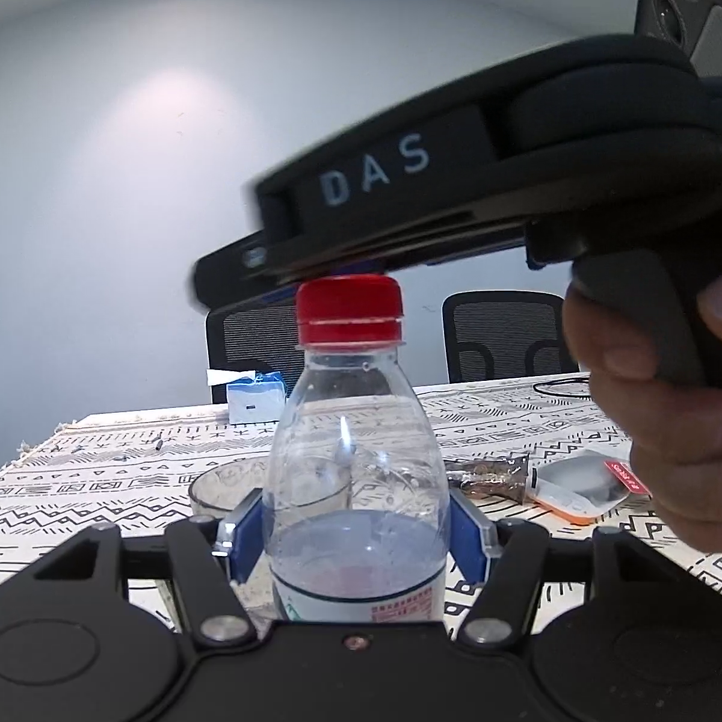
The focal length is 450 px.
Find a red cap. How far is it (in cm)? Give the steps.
Location: (351, 308)
Edge pixels: (296, 311), (402, 308)
Size in pixels = sqrt((402 - 296)^2 + (311 - 308)^2) = 106 px
True size ≈ 2.9 cm
Depth = focal length * true size / size in pixels = 450 * 2.9 / 106 = 12.3 cm
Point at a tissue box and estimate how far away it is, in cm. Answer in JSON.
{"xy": [258, 400], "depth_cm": 76.5}
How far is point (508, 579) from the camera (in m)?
0.079
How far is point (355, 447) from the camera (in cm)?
11.8
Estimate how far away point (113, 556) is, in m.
0.083
